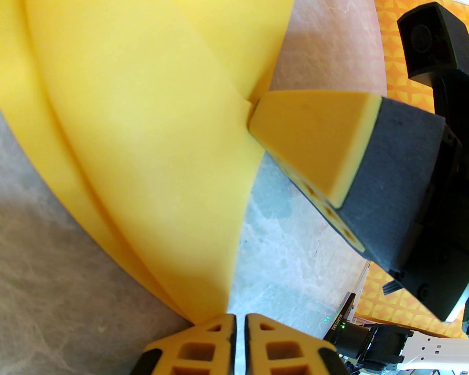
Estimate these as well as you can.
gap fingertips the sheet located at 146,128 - 7.4 cm.
